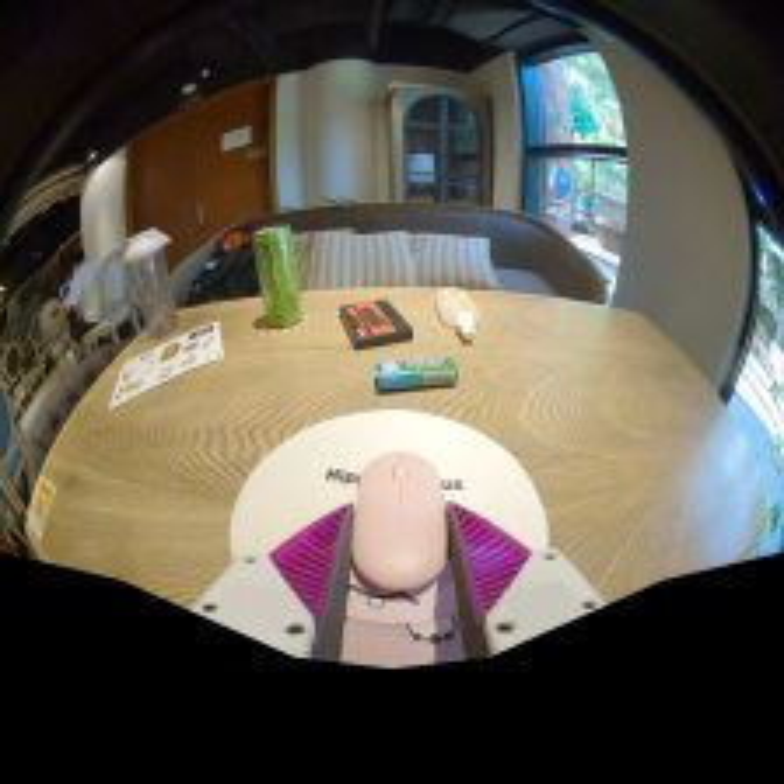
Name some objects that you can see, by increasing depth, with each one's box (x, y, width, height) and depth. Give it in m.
white round placemat: [231, 410, 319, 146], 0.234 m
green can: [252, 228, 49, 101], 0.364 m
black red cassette tape: [340, 301, 73, 49], 0.405 m
sticker sheet: [108, 322, 116, 88], 0.408 m
white orange bottle: [434, 287, 46, 56], 0.426 m
striped pillow: [413, 234, 87, 56], 1.119 m
striped pillow: [301, 231, 115, 59], 1.127 m
striped pillow: [294, 228, 60, 52], 1.249 m
gray sofa: [172, 203, 434, 105], 1.263 m

